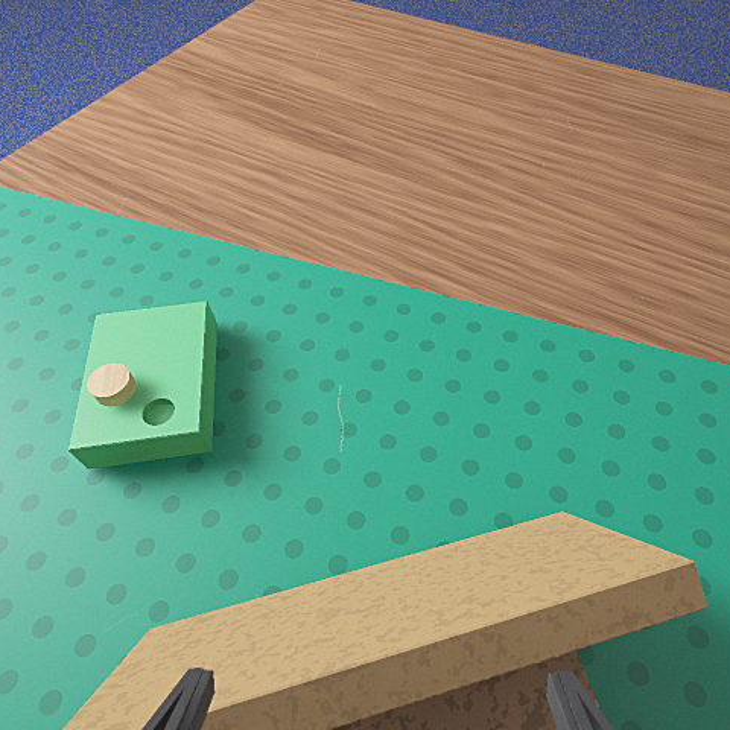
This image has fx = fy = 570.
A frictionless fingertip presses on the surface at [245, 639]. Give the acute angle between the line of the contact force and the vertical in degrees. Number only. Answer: 59
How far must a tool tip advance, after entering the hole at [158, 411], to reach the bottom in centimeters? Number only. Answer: 0.4
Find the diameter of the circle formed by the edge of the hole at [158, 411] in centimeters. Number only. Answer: 1.2
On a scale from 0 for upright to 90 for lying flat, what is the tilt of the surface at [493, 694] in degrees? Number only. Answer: 90
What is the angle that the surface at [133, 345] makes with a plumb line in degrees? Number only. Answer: 90
